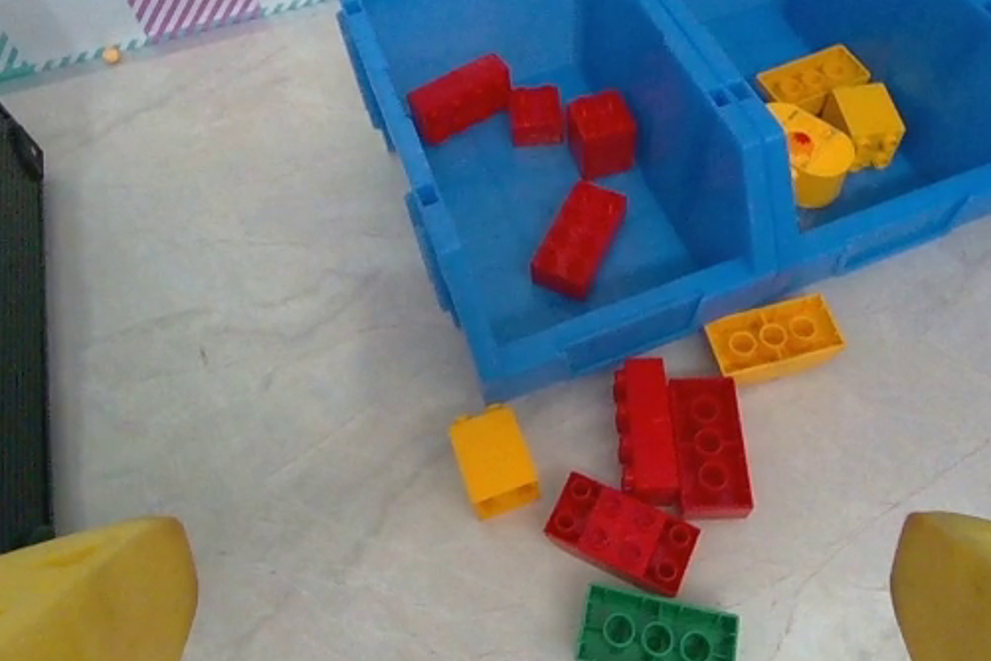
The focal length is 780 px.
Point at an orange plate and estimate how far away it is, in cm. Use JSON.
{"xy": [776, 337], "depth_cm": 39.5}
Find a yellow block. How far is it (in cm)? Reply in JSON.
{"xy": [495, 458], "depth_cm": 35.3}
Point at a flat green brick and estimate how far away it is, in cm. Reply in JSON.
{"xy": [657, 640], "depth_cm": 32.2}
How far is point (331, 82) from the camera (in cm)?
53.6
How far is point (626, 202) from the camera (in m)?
0.442
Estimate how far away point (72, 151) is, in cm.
51.1
